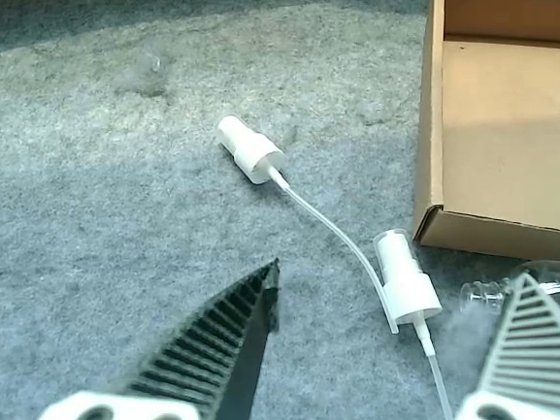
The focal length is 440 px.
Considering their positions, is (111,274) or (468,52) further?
(468,52)

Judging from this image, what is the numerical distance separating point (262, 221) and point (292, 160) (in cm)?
4.1

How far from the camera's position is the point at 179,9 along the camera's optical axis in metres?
0.314

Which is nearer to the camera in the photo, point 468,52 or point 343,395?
point 343,395

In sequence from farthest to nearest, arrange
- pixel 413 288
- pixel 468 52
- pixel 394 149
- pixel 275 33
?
pixel 275 33 → pixel 468 52 → pixel 394 149 → pixel 413 288

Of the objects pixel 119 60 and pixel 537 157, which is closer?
pixel 537 157

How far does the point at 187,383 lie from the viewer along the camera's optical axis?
0.084m

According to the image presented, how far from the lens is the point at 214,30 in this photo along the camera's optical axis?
0.989 ft

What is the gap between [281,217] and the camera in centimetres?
23.5

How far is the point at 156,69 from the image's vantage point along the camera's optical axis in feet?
0.950

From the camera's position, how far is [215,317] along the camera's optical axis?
0.336ft

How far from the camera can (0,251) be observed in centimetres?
24.1

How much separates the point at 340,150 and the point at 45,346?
182 mm

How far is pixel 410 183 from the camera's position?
0.237 m

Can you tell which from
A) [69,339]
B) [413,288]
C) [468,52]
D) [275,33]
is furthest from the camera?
[275,33]

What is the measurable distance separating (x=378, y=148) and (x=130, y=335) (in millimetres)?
163

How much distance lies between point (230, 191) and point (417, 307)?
0.383 feet

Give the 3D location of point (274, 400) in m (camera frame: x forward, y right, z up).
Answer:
(0.196, -0.003, -0.085)

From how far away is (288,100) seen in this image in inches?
10.60

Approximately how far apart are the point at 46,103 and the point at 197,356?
255 millimetres

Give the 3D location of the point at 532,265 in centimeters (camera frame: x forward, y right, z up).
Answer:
(20.6, 12.0, -2.6)

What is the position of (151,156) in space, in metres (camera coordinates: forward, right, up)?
(0.260, -0.075, 0.031)

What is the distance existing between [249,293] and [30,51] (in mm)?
286
